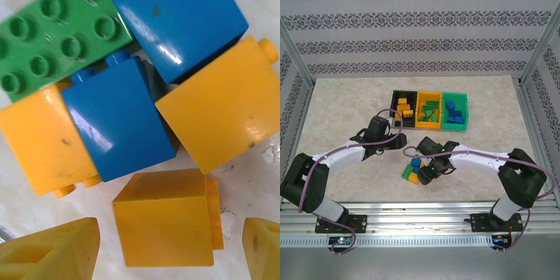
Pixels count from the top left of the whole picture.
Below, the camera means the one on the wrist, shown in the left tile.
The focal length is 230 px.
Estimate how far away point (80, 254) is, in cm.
7.6
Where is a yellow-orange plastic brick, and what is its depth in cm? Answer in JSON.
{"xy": [228, 105], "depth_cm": 7.7}
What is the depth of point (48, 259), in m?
0.060
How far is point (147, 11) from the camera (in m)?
0.074
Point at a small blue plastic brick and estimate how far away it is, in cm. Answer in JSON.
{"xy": [120, 120], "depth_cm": 8.2}
